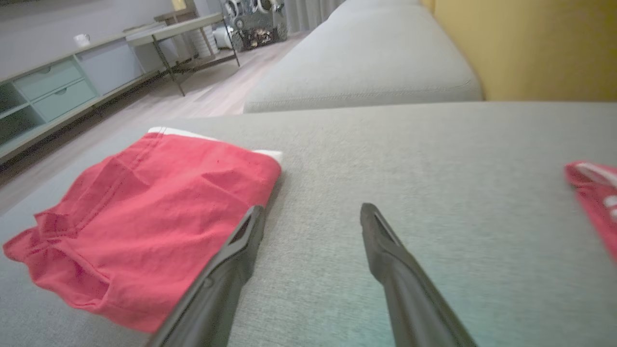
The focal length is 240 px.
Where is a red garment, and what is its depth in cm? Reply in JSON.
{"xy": [145, 211], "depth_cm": 17.2}
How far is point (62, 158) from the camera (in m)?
1.48
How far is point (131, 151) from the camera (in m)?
0.21
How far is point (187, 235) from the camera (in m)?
0.17
